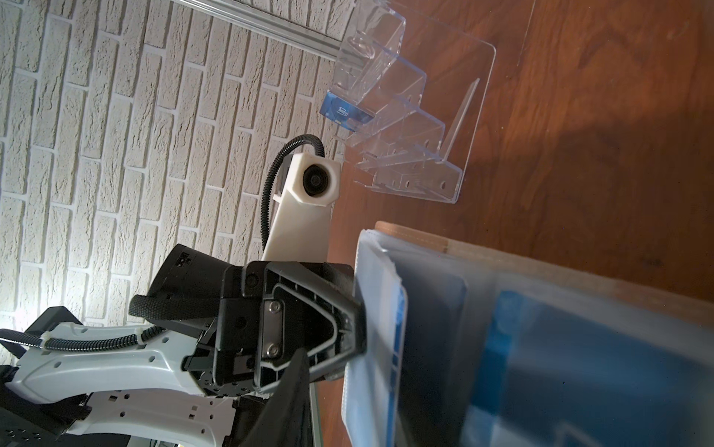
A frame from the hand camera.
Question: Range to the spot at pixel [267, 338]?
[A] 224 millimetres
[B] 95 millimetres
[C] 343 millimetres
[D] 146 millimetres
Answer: D

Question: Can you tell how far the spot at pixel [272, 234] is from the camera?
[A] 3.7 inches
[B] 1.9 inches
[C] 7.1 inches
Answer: C

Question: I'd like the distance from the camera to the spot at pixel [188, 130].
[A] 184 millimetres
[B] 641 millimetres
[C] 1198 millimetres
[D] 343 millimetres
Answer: B

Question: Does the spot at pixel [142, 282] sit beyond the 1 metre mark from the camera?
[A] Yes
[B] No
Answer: B

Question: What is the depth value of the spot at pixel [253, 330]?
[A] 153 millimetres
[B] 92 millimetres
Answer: A

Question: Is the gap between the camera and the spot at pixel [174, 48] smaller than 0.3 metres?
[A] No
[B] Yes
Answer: A

